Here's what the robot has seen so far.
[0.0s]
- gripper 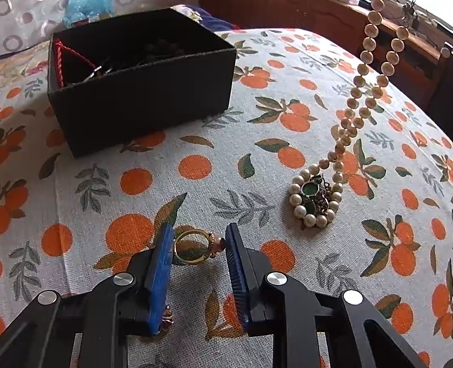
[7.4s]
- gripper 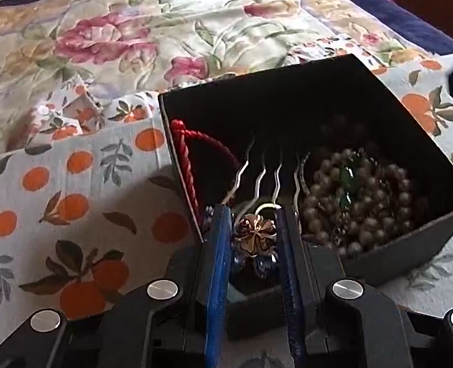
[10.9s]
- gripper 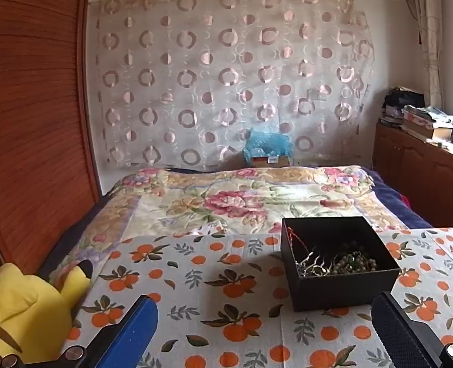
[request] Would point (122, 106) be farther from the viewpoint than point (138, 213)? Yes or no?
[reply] Yes
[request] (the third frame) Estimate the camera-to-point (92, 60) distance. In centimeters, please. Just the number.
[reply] 186.3
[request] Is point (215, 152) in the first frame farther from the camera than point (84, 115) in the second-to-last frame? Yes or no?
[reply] No
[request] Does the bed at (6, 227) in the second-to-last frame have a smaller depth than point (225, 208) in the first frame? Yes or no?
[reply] No
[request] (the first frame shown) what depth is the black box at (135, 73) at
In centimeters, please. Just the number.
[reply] 13.1
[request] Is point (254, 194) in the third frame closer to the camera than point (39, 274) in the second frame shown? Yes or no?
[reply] No
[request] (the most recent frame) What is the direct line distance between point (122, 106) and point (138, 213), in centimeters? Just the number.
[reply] 132.1
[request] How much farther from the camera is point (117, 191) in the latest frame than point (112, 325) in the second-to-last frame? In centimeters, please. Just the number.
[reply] 121.8
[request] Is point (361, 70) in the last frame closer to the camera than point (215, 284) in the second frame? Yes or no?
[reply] No
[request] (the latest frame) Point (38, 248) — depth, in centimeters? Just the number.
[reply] 75.7
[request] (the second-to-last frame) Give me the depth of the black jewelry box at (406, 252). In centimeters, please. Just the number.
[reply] 16.2
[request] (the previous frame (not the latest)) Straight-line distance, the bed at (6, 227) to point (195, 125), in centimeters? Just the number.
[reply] 14.3
